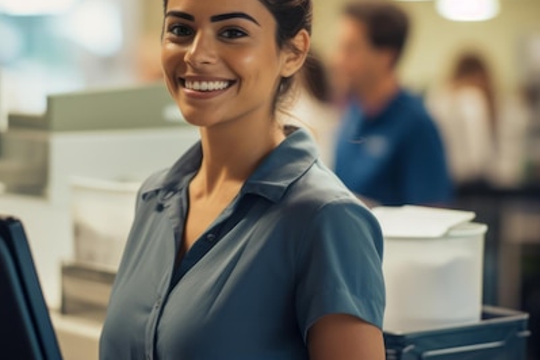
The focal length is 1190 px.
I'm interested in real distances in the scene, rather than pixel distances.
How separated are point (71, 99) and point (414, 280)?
1.23 metres

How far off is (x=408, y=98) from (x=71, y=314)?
1766 millimetres

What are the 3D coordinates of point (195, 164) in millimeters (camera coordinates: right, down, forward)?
(-121, -25, 1941)

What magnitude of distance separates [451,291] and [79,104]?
126 cm

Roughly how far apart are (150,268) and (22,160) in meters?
1.22

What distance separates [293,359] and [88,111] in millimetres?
1461

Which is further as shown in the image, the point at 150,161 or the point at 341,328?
the point at 150,161

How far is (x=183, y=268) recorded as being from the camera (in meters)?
1.75

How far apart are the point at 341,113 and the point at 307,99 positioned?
7.98 ft

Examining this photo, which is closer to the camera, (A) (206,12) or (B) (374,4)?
(A) (206,12)

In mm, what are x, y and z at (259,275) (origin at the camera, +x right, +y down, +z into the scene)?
(-15, 130, 1630)

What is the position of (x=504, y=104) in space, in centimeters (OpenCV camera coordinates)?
(158, -51, 809)

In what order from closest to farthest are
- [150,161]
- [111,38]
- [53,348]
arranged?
[53,348]
[150,161]
[111,38]

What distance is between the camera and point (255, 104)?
5.80 ft

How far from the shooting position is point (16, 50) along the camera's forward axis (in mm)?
8842

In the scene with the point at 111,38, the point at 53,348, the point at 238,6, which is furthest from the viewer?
the point at 111,38

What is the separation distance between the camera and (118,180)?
9.37 ft

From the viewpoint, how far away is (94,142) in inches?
114

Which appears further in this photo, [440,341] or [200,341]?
[440,341]

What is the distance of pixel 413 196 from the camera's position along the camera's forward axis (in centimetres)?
386

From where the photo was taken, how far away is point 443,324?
78.6 inches

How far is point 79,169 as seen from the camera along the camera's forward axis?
286 cm

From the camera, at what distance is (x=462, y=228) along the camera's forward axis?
80.5 inches
